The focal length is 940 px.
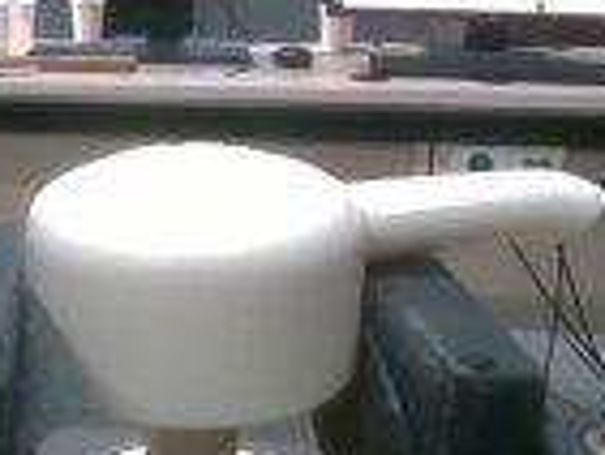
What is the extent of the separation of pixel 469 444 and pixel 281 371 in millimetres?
16

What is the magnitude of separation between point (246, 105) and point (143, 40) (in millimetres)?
911

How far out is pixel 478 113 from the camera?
1.114 metres

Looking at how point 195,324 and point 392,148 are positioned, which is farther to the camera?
point 392,148

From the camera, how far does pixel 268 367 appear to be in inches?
3.18

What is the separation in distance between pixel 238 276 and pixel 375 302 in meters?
0.019

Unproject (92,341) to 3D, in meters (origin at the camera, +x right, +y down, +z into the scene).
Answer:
(-0.018, 0.010, 0.080)

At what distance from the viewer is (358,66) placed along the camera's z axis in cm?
172.7

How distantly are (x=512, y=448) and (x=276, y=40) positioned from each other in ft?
6.659

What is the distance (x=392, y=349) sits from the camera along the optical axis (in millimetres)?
87

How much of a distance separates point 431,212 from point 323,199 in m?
0.014

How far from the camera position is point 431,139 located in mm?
1116

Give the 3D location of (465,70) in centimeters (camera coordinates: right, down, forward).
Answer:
(26.5, -26.5, 167.7)

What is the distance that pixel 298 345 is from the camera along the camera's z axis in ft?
0.269

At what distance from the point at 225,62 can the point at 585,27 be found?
0.641 metres

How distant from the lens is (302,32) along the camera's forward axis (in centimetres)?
207.0

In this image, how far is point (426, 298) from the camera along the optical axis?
0.090 metres

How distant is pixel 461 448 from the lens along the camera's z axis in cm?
7.8

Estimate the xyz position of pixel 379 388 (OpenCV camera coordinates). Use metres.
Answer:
(0.006, 0.014, 0.087)
